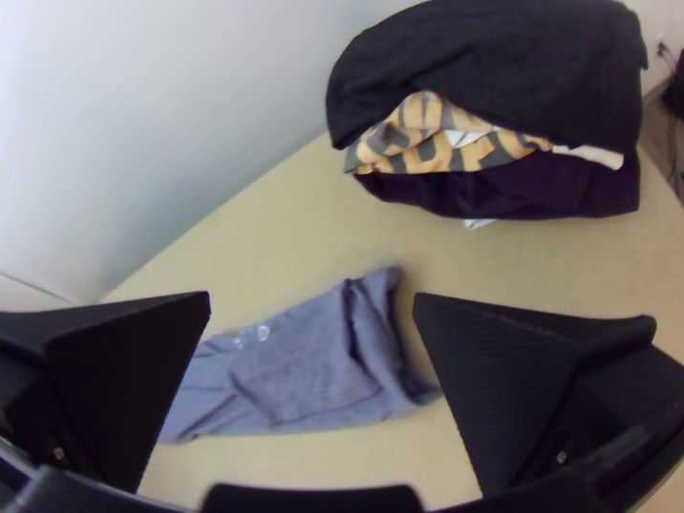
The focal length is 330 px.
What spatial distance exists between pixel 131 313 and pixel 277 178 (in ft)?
1.56

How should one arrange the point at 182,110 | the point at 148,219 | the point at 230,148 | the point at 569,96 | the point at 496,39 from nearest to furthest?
the point at 569,96 < the point at 496,39 < the point at 182,110 < the point at 230,148 < the point at 148,219

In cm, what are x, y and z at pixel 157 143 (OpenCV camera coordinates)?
(-36.4, -21.6, 54.2)

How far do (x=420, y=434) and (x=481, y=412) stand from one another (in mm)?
261

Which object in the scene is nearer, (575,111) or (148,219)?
(575,111)

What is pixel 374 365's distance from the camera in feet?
1.03

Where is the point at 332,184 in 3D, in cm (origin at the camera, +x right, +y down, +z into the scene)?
(-1.2, -10.0, 44.7)

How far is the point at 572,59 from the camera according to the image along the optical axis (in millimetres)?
163

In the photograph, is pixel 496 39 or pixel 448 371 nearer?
pixel 448 371

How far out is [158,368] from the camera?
70 mm

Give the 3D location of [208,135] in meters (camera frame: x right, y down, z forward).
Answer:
(-0.258, -0.232, 0.565)

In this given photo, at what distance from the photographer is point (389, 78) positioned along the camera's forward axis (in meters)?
0.26

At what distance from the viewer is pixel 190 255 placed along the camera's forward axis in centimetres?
57.1

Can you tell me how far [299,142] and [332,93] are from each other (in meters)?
0.34

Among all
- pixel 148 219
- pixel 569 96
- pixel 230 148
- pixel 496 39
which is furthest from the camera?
pixel 148 219

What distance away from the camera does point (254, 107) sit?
0.54 metres

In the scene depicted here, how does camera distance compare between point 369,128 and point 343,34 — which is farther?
point 343,34

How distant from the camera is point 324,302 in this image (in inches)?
14.83

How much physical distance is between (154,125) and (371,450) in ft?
2.05

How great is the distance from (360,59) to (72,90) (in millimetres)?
508

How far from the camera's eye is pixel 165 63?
1.337ft

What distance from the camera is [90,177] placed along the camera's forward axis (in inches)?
21.54

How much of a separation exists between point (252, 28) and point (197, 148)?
10.79 inches
